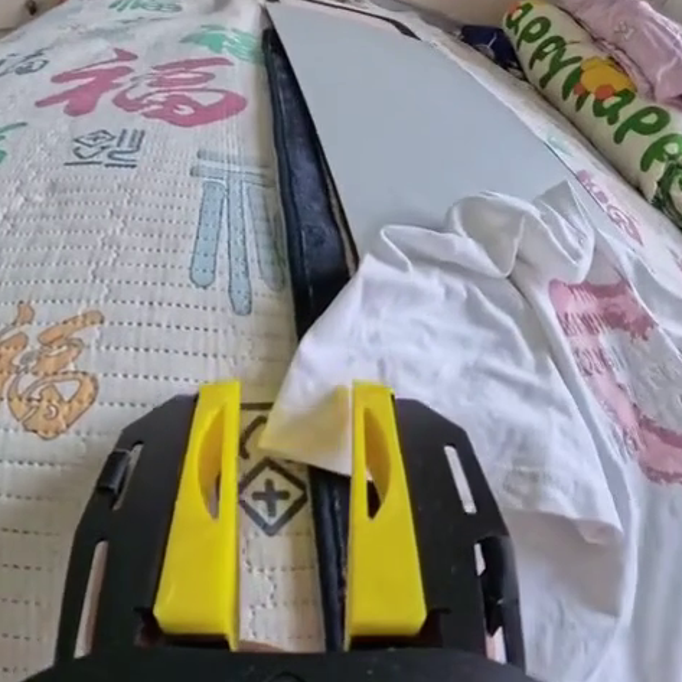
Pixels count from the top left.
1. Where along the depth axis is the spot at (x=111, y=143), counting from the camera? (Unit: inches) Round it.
13
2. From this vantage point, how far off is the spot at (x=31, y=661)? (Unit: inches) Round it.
5
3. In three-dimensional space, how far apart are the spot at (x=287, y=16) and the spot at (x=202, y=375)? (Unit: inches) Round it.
41
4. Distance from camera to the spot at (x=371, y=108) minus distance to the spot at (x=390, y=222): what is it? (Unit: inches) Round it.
7
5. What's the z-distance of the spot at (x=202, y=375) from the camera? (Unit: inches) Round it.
9
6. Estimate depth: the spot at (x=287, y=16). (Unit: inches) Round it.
33
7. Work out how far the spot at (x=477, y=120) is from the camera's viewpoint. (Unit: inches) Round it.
28
